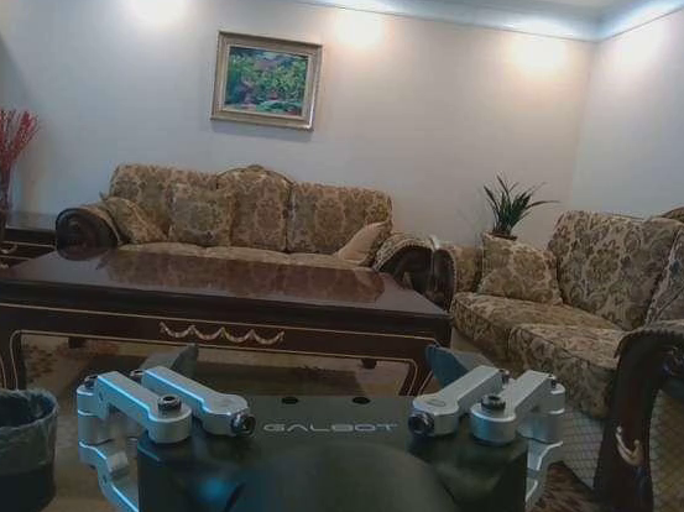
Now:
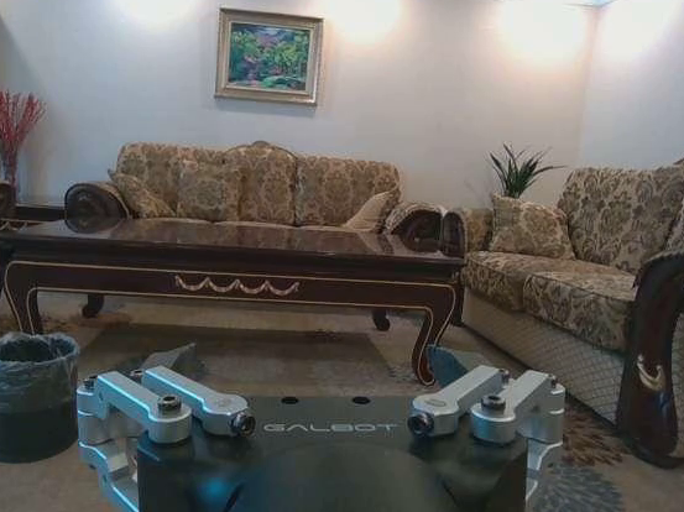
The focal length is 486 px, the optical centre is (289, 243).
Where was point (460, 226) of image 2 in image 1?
[450, 265]
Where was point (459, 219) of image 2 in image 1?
[449, 257]
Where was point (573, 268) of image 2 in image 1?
[559, 319]
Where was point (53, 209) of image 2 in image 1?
[44, 232]
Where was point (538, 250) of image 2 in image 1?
[526, 294]
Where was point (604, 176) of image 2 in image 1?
[594, 222]
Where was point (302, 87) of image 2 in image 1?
[298, 112]
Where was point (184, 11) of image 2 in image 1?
[183, 33]
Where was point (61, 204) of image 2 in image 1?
[51, 228]
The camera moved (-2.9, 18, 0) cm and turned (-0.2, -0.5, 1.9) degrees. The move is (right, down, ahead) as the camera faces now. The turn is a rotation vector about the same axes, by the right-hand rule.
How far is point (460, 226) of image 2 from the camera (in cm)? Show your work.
In image 1: (450, 265)
Lens distortion: small
With the camera's turn undone = (450, 265) rotated by (0.2, 0.5, -1.9) degrees = (455, 258)
Disparity in y = 258 - 226 = 32 px
Pixels from centre = 258 - 243 = 15 px
Depth = (focal length * move down - pixels from centre * move ahead) / disparity = (486 * 18 - 15 * 0) / 32 = (8748 - 0) / 32 = 8748 / 32 = 273.4 cm
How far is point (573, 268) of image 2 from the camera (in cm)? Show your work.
In image 1: (559, 319)
Lens distortion: small
With the camera's turn undone = (559, 319) rotated by (0.2, 0.5, -1.9) degrees = (567, 309)
Disparity in y = 309 - 268 = 41 px
Pixels from centre = 309 - 243 = 66 px
Depth = (focal length * move down - pixels from centre * move ahead) / disparity = (486 * 18 - 66 * 0) / 41 = (8748 - 0) / 41 = 8748 / 41 = 213.4 cm
